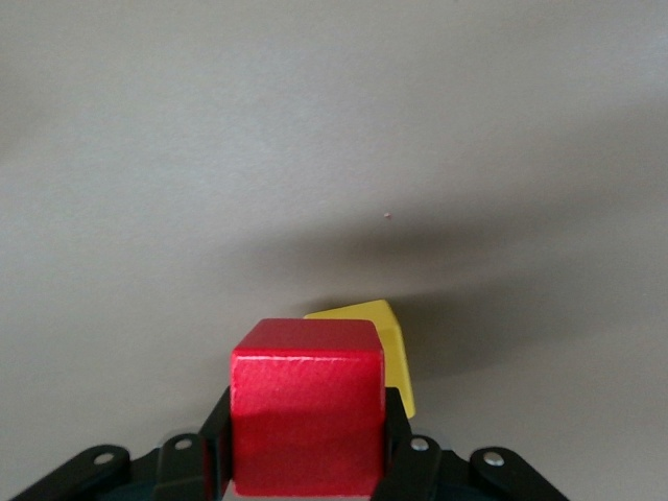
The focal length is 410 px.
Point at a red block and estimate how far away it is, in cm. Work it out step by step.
Position in the image: (307, 394)
Endpoints: (231, 408), (384, 408)
Apparent size = 384 - 231 = 153 px
Real size ≈ 5.0 cm
Distance from the camera = focal length · real size / apparent size = 410 · 5.0 / 153 = 13.4 cm
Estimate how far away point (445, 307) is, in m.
0.246
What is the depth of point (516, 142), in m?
0.231
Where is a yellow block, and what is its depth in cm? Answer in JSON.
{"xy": [377, 312], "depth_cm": 22.6}
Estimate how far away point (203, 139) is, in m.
0.225
